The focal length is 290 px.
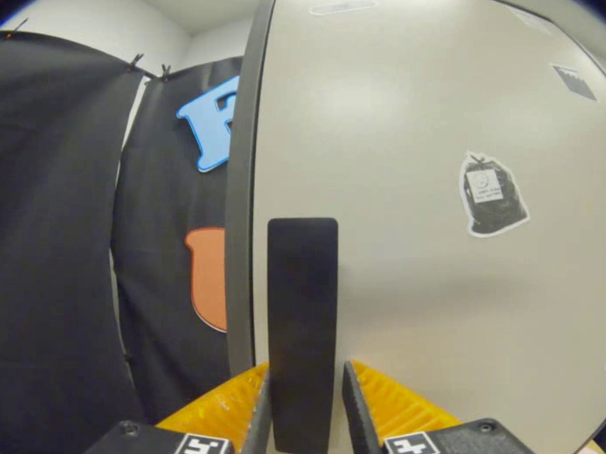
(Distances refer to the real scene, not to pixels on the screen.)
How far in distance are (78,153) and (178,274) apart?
1.822 ft

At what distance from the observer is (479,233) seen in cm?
13.6

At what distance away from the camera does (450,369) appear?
12.7cm

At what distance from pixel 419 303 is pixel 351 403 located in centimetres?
7.2

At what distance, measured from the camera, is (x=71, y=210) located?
2.010 ft

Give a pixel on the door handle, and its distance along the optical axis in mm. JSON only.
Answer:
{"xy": [303, 333], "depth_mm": 115}

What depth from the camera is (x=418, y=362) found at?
0.132m

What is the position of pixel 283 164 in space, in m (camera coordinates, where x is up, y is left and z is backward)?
(0.044, 0.012, -0.167)

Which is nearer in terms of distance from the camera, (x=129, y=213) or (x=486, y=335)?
(x=486, y=335)

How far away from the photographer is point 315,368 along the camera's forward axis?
0.367 ft

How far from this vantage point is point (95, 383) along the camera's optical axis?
53.6 centimetres

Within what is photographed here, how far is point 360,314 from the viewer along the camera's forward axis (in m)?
0.145

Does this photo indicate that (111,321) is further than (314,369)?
Yes

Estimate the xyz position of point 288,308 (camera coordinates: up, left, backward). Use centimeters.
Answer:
(-4.0, 0.7, -11.8)

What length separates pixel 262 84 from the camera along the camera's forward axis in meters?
0.182

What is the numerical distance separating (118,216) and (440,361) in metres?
0.971

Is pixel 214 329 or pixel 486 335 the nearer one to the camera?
pixel 486 335

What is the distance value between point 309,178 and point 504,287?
5.36 inches
